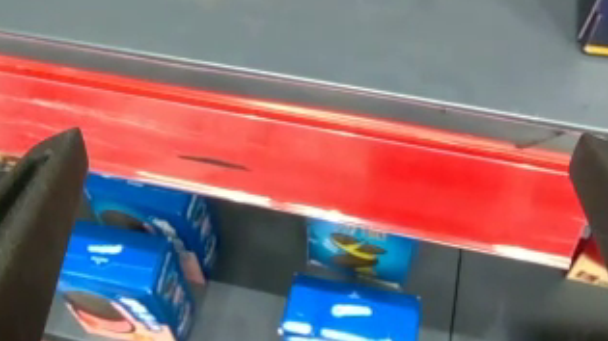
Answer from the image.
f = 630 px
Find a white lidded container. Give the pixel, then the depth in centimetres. I can't tell, because I don't see any white lidded container.
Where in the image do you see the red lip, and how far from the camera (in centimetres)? column 248, row 137, 22.6 cm
